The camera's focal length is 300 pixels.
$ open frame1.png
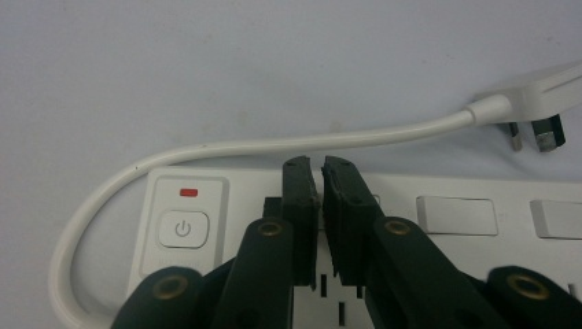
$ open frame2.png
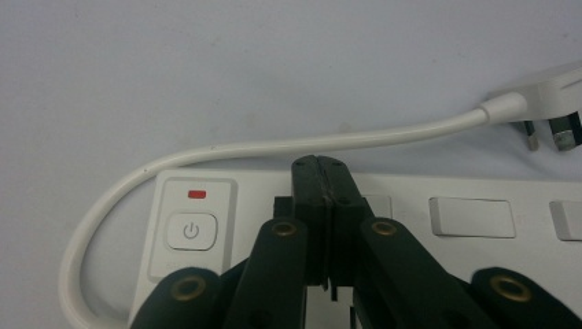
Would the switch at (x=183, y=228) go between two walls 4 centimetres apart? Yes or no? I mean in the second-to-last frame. yes
